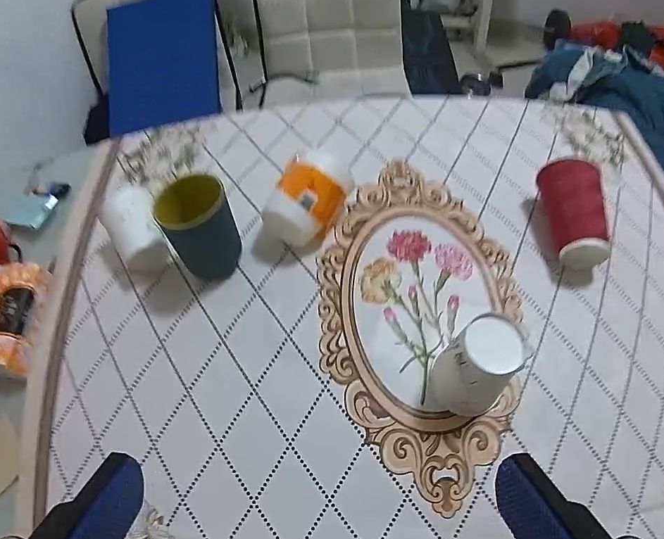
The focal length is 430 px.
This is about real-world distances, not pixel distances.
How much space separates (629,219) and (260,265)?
0.482 metres

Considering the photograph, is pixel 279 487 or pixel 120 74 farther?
pixel 120 74

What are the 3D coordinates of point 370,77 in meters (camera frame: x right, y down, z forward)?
(0.110, -0.550, 1.146)

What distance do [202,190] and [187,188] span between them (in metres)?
0.015

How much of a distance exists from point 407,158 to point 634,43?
2155mm

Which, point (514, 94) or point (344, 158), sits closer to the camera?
point (344, 158)

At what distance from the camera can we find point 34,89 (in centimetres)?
77.5

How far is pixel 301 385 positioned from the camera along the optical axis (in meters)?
0.389

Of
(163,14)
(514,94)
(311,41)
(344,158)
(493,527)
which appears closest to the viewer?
(493,527)

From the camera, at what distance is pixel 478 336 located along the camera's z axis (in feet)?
1.032

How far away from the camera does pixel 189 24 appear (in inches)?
36.22

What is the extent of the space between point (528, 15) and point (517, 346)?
253.7cm

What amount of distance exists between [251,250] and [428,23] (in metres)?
1.858

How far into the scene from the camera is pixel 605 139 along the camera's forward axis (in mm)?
566

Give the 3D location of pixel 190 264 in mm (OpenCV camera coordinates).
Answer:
(-143, -8, 425)

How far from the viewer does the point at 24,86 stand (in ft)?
2.403

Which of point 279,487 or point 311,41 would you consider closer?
point 279,487

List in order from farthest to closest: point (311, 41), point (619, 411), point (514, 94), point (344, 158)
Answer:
point (514, 94) > point (311, 41) > point (344, 158) > point (619, 411)

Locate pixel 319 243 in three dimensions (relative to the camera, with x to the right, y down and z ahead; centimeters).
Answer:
(-1.4, -2.9, 47.4)

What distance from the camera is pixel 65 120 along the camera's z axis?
92.2 centimetres

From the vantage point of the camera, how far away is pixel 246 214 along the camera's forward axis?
0.504 m

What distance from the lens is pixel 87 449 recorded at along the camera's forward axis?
360mm

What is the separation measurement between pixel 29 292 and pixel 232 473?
1.034 feet
